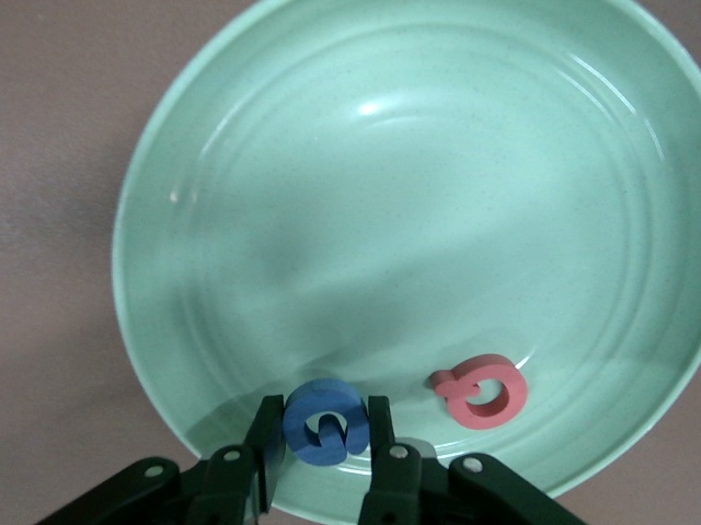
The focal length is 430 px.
the pale mint green round plate near (362, 209) z-depth:
5.8 inches
camera depth of the small blue chunky foam letter near (325, 421):
5.7 inches
which farther the point at (608, 305) or the point at (523, 116):
the point at (608, 305)
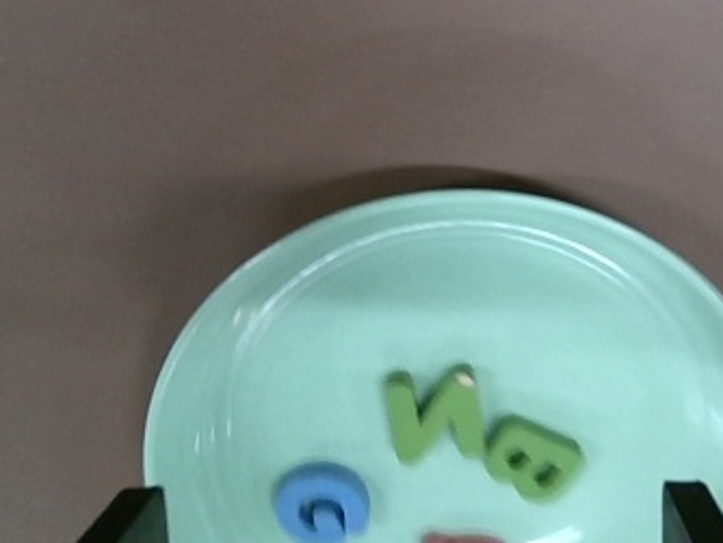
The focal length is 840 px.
the mint plate near (682, 340) z-depth:
10.2 inches
camera depth of the point at (698, 502):
5.3 inches
which farther the point at (637, 524) or the point at (618, 24):
the point at (637, 524)
